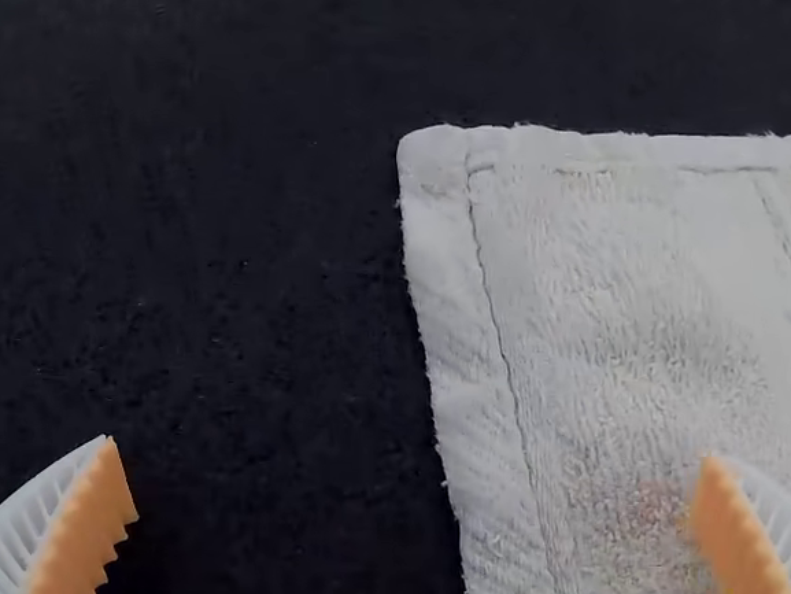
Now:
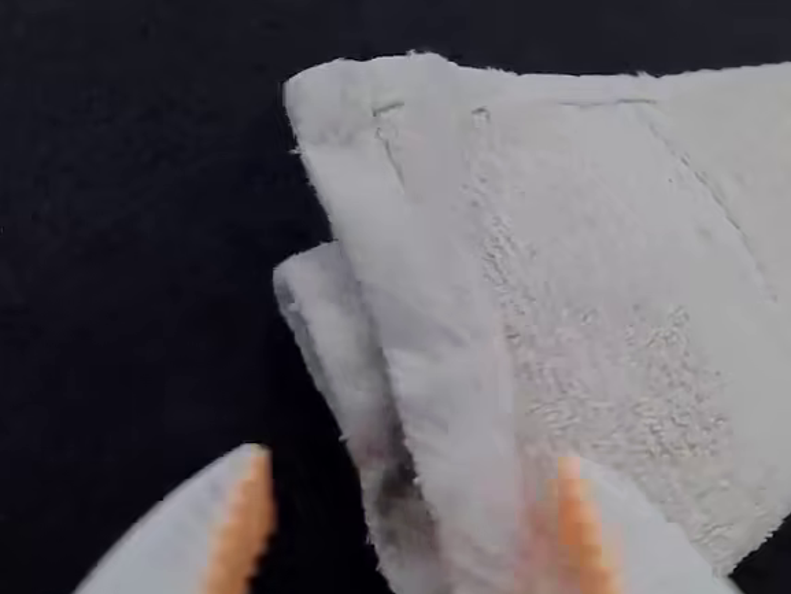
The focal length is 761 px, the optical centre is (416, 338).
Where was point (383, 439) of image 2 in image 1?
moved
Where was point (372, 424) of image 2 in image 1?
moved
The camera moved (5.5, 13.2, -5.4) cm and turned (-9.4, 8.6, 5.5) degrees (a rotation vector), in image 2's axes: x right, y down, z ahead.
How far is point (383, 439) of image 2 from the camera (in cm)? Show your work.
In image 1: it moved, so can't triangulate
Depth ≈ 11.5 cm
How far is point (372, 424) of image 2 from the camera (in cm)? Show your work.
In image 1: it moved, so can't triangulate
Depth ≈ 11.6 cm
